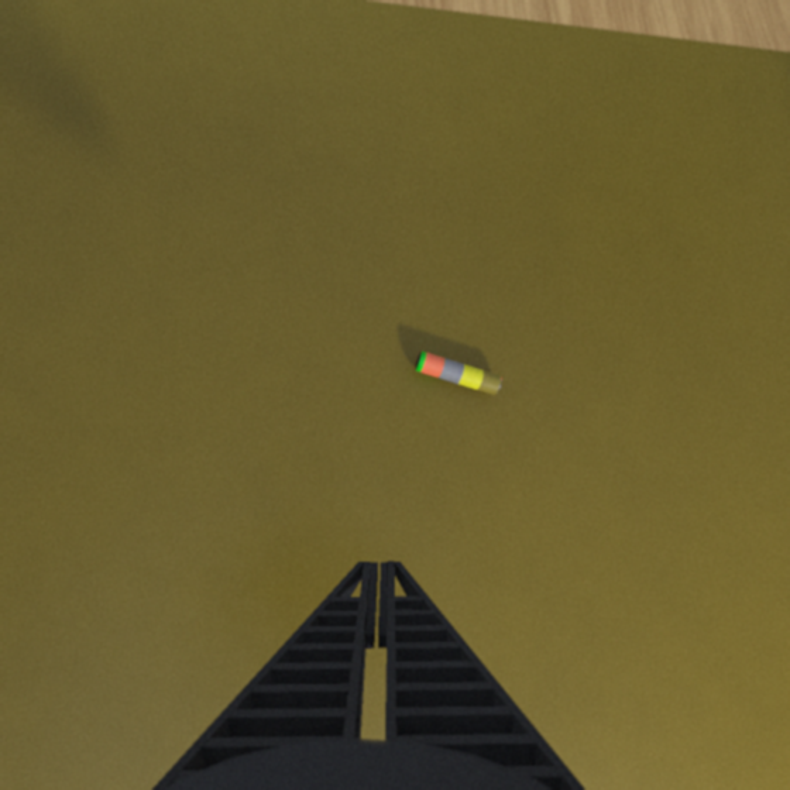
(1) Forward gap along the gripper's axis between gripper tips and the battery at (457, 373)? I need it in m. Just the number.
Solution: 0.124
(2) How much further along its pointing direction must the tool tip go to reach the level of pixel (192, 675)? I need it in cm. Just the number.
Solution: 5.0
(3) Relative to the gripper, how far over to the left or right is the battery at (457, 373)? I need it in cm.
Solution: right: 3.7
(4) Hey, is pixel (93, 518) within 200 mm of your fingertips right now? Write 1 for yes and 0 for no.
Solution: 1
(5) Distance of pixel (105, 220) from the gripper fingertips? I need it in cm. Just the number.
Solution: 22.7
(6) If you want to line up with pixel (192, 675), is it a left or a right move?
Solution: left
